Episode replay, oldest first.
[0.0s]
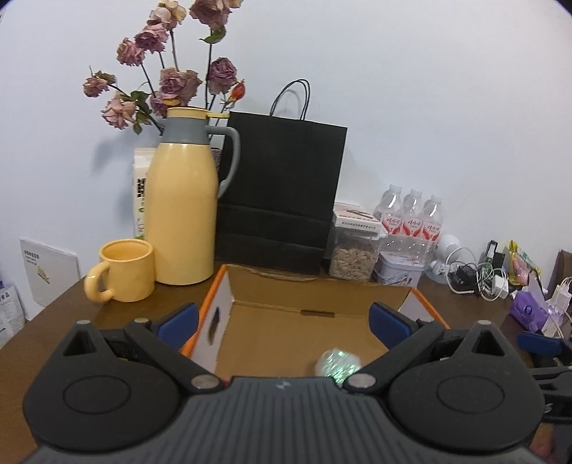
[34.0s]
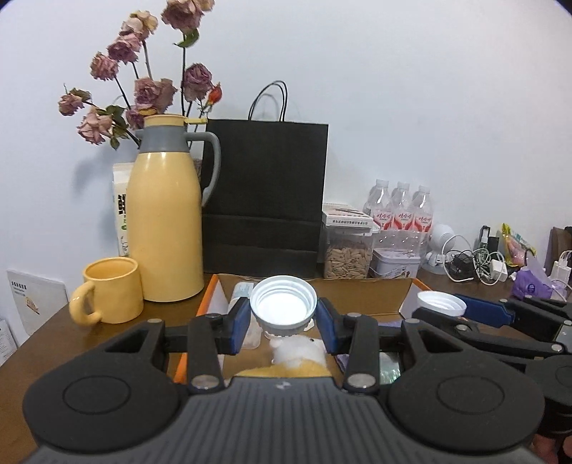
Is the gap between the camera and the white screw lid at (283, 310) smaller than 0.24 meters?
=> Yes
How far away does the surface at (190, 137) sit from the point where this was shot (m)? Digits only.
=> 0.41
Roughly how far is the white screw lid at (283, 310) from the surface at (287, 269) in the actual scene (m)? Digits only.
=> 0.42
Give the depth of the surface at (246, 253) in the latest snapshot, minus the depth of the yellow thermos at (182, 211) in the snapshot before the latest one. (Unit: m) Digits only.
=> 0.14
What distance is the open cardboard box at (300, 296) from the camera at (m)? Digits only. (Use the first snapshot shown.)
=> 0.43
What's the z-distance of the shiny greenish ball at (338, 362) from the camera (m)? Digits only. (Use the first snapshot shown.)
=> 0.26
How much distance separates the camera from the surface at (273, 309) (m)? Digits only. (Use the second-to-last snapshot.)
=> 0.44
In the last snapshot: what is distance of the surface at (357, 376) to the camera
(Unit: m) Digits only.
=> 0.06
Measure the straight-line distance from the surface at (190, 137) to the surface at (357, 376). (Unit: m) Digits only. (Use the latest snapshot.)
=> 0.44
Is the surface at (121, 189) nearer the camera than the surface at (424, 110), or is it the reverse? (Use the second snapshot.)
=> surface at (121, 189)
